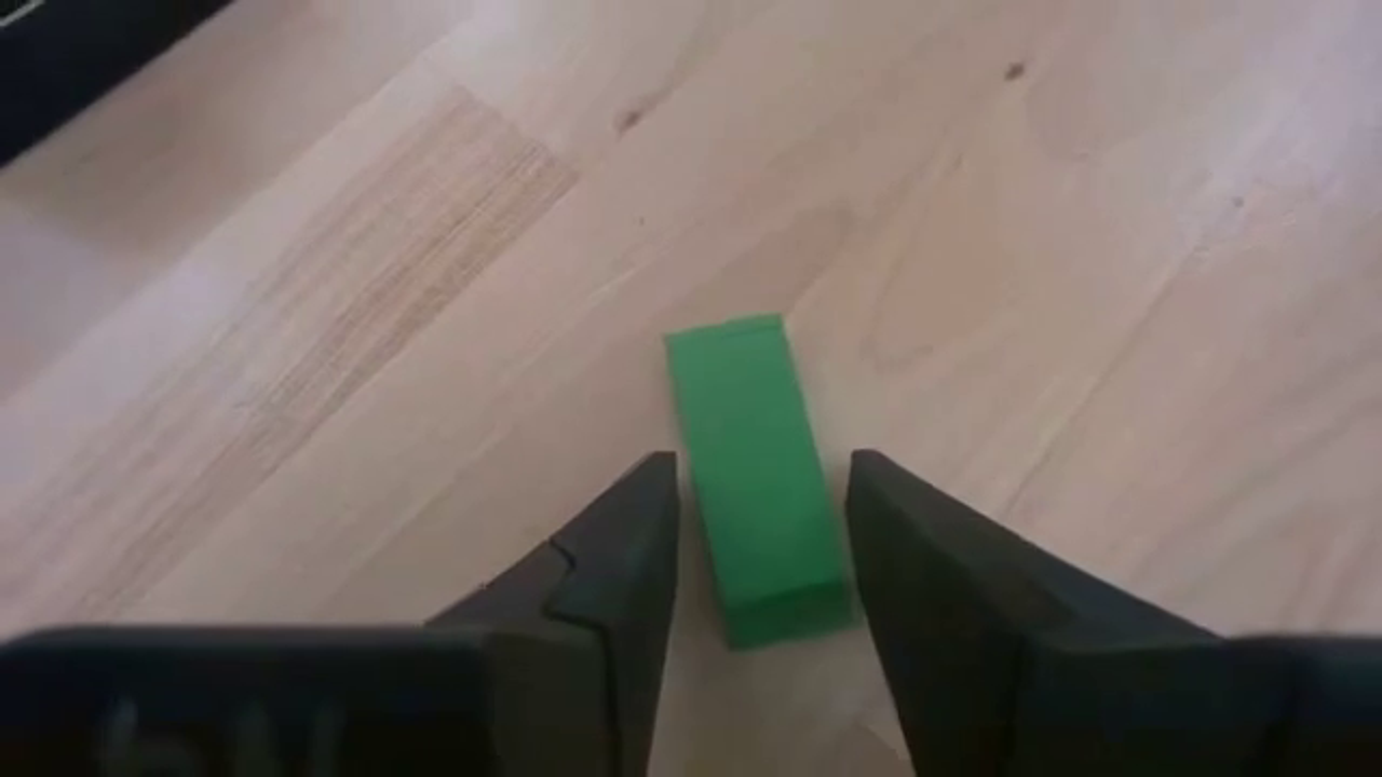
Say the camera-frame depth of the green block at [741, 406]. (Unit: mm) 103
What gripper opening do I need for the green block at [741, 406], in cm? 1.8
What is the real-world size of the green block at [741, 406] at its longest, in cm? 4.6
